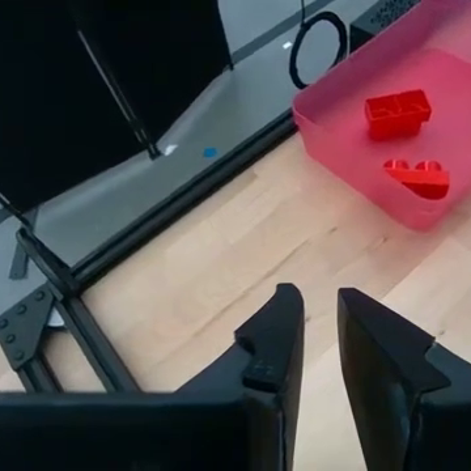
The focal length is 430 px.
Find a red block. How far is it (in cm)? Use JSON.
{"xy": [398, 113], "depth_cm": 44.8}
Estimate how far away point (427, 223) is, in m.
0.392
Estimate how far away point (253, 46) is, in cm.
201.7
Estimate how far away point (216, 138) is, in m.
1.757
